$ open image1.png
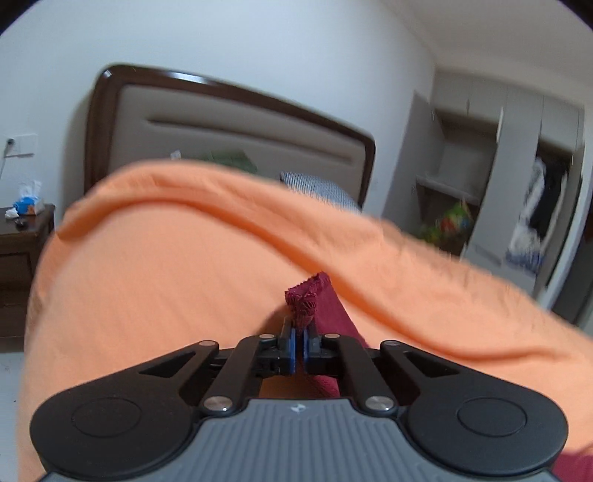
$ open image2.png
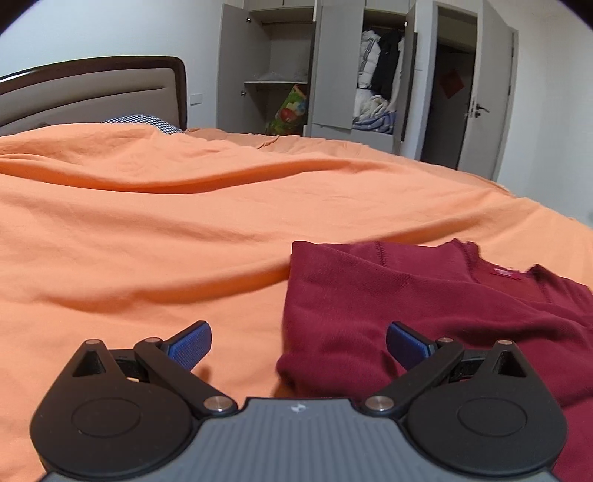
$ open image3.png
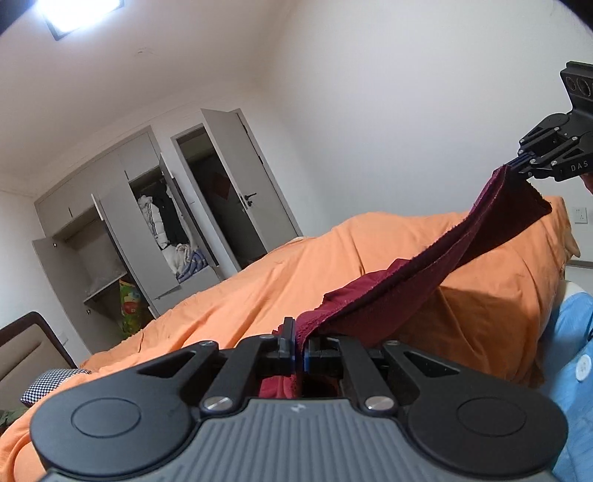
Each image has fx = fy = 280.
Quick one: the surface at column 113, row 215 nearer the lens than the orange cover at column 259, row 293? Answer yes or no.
no

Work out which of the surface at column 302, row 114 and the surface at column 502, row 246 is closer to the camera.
the surface at column 502, row 246

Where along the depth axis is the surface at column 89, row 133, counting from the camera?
roughly 2.18 meters

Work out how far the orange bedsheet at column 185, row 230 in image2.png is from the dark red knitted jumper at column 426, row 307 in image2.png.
roughly 0.24 meters

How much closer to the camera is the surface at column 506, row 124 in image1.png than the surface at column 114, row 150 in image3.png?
0.52 meters

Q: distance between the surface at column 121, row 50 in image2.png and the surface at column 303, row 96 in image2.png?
roughly 1.69 meters

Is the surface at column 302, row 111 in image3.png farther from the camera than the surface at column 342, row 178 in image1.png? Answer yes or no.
yes

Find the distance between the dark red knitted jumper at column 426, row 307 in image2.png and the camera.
roughly 0.18 meters

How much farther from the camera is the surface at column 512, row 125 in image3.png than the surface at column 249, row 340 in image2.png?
0.80 meters

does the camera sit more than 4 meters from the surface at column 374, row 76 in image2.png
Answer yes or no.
no

